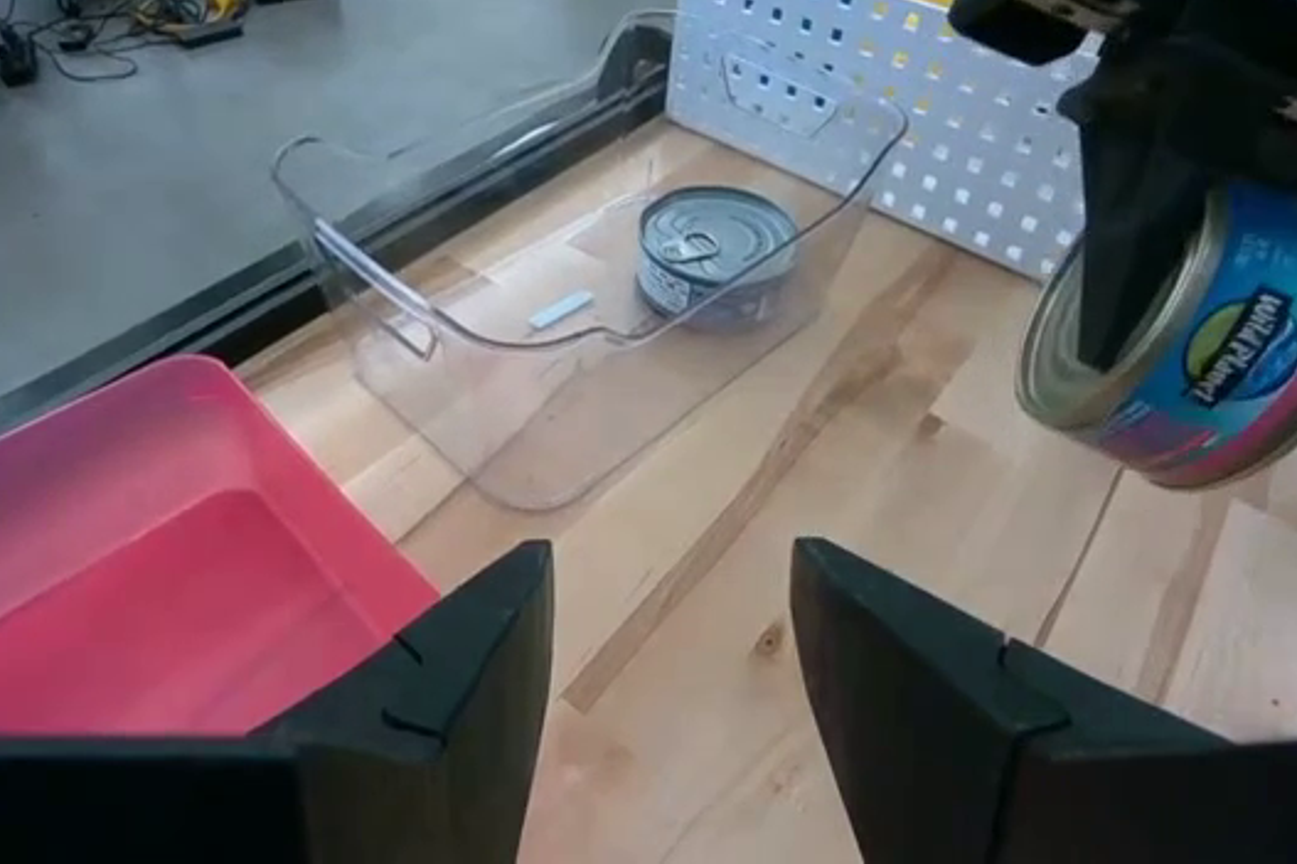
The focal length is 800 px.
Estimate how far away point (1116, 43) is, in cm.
20.5
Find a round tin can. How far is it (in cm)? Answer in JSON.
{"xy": [714, 227], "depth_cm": 41.9}
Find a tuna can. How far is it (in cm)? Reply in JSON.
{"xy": [1241, 363], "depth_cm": 19.0}
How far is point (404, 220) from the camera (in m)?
0.445
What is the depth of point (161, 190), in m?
1.965
